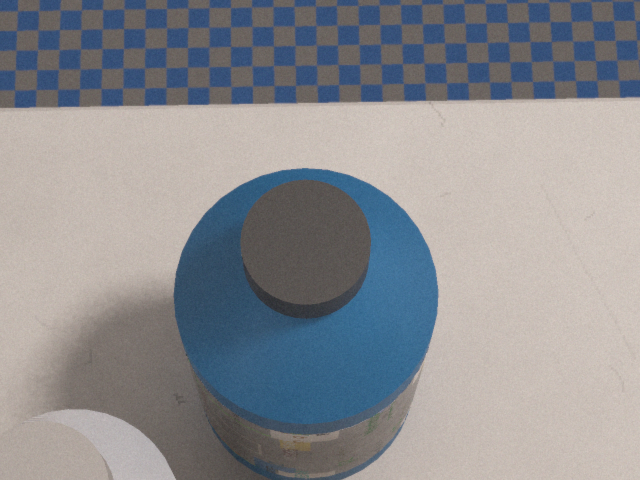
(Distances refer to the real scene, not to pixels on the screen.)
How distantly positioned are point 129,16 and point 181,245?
956 mm

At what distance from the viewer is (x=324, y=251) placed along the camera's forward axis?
373 millimetres

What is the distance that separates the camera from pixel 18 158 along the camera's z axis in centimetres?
53.8

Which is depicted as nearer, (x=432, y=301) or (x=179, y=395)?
(x=432, y=301)

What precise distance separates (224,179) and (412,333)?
0.146m

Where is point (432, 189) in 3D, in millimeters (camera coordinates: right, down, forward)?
(37, -17, 536)

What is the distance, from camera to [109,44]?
144.8 cm

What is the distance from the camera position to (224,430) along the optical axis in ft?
1.539

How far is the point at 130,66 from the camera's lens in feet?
4.730

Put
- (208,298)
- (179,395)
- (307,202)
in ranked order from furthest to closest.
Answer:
(179,395), (208,298), (307,202)

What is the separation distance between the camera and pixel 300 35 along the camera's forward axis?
4.762ft

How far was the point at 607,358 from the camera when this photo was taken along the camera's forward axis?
519mm

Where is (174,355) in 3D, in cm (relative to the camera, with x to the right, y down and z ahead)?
(-4.6, 3.7, 51.9)

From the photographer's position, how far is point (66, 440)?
35.3cm

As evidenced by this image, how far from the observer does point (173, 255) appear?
1.734 feet

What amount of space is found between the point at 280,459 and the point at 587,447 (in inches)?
4.17

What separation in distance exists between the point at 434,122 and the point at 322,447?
0.143m

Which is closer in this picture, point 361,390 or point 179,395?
point 361,390

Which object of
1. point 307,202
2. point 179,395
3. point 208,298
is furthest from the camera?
point 179,395

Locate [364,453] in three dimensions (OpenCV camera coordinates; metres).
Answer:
(0.013, 0.062, 0.477)

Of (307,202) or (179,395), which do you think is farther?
(179,395)
